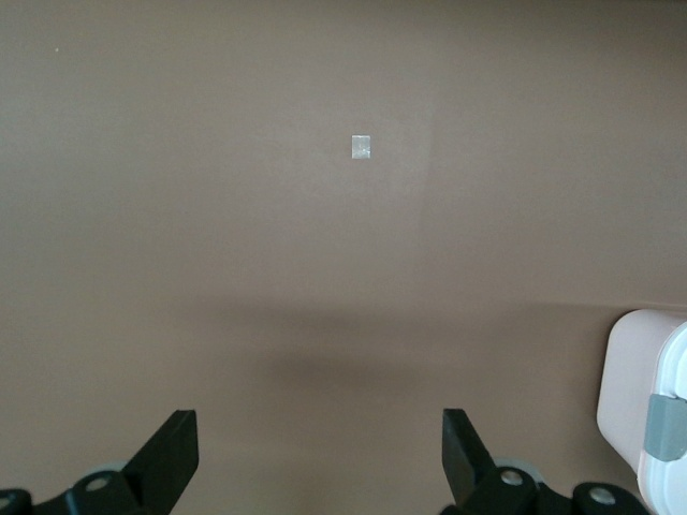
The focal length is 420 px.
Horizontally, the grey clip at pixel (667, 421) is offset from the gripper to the right.
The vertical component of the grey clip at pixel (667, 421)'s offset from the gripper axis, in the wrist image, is 12.5 centimeters down.
